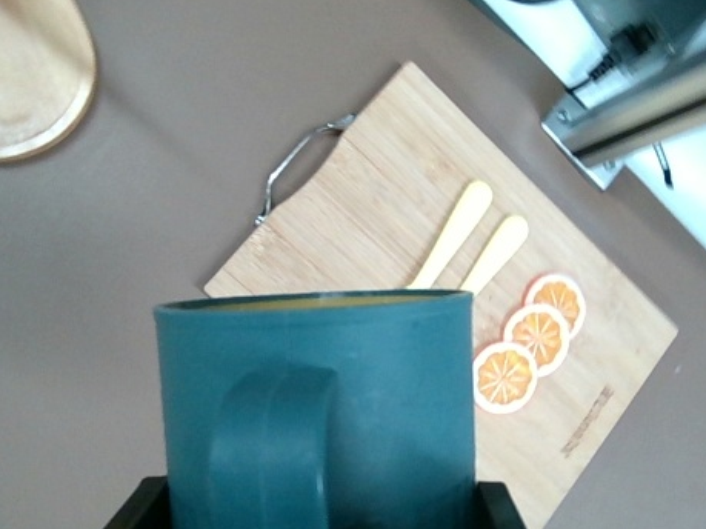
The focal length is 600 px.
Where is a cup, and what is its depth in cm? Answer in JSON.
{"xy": [317, 409], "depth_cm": 10.0}
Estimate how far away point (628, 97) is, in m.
0.42
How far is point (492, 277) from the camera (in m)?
0.47
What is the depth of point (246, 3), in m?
0.45
